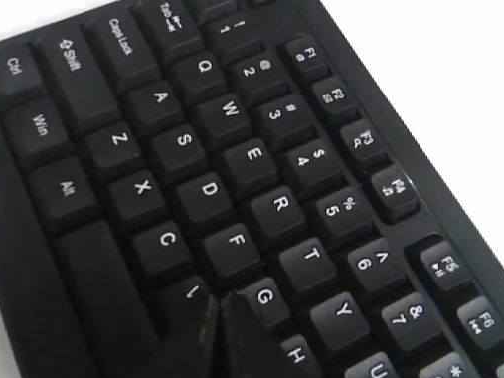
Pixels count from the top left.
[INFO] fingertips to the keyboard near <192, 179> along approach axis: 0.051m
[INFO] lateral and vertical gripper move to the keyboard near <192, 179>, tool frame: 0.007m left, 0.030m up
